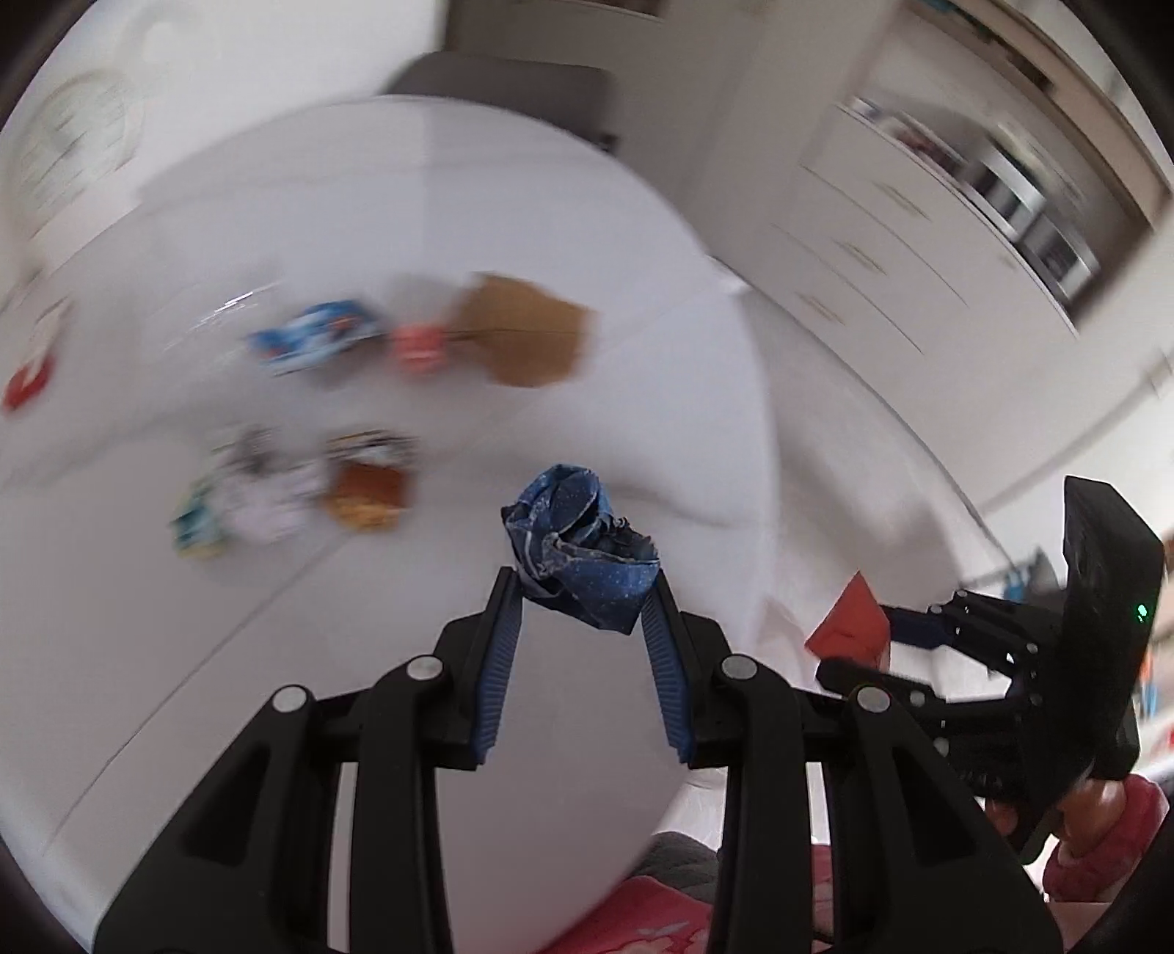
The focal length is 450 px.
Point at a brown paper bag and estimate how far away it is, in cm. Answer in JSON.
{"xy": [523, 332], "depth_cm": 26.5}
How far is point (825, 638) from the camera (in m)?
0.169
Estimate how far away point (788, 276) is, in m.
1.587
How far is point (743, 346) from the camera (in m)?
0.384
